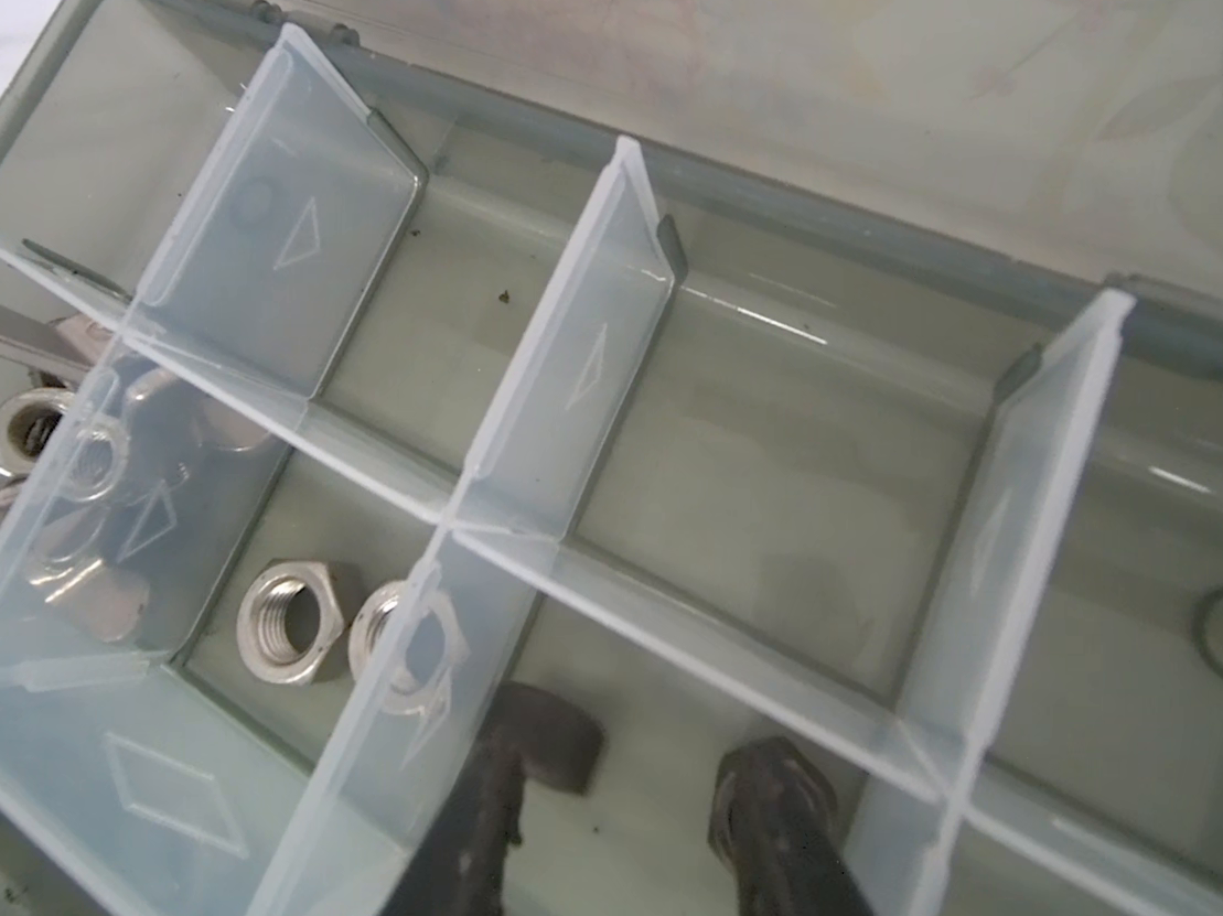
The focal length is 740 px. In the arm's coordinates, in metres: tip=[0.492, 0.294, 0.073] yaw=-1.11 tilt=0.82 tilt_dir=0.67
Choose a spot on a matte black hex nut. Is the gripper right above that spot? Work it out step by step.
Matte black hex nut: pixel (565, 737)
Going straight down, the gripper lands at: (671, 730)
Gap right in the picture ≈ -0.020 m
Gap up in the picture ≈ -0.001 m
Picture right, in the arm's axes = (cos(yaw), sin(yaw)) = (cos(-1.11), sin(-1.11)) = (0.445, -0.896)
Picture up, in the arm's axes = (-sin(yaw), cos(yaw)) = (0.896, 0.445)
Move = gap right * picture right + gap up * picture up = -0.020 * (0.445, -0.896) + (-0.001) * (0.896, 0.445) = (-0.010, 0.017) m
Goal = tip + move = (0.492, 0.294) + (-0.010, 0.017) = (0.482, 0.311) m
Distance to move = sqrt((-0.010)^2 + 0.017^2) = 0.01972 m
Lined up (within 0.02 m)? 0.01972 < 0.02, so yes
